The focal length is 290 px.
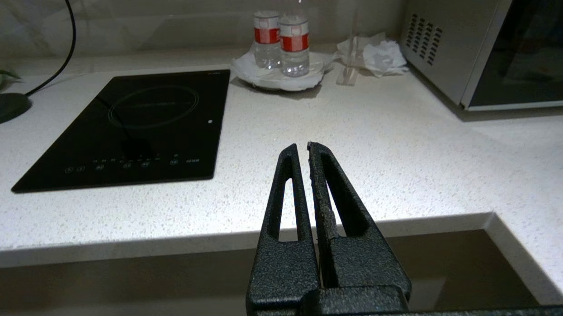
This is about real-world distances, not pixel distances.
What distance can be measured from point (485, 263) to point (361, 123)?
1.045 ft

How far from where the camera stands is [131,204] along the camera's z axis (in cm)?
42.1

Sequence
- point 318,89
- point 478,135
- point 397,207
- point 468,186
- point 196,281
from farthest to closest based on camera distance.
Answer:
1. point 318,89
2. point 478,135
3. point 196,281
4. point 468,186
5. point 397,207

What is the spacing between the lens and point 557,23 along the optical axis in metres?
0.46

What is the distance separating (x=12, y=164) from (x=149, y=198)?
0.28 m

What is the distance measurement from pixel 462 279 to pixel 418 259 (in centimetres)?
11.7

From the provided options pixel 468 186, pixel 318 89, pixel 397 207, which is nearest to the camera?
pixel 397 207

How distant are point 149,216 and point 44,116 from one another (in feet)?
1.43

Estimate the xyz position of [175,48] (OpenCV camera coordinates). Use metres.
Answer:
(-0.295, -0.304, 0.805)

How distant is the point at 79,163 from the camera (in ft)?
1.61

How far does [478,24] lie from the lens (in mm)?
496

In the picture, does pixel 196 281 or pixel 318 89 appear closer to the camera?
pixel 196 281

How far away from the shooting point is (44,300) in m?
0.48

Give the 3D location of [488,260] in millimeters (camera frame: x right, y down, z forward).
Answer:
(341, 169, 469)

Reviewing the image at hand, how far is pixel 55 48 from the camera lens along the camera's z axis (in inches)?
30.91

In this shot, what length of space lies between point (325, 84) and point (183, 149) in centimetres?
37.3

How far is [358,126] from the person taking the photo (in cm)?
55.9

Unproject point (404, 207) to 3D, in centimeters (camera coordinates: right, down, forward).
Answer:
(17.0, 6.9, 40.1)

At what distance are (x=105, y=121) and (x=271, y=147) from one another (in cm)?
35.5

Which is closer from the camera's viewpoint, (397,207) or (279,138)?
(397,207)

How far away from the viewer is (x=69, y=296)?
0.48 meters

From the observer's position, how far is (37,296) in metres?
0.47
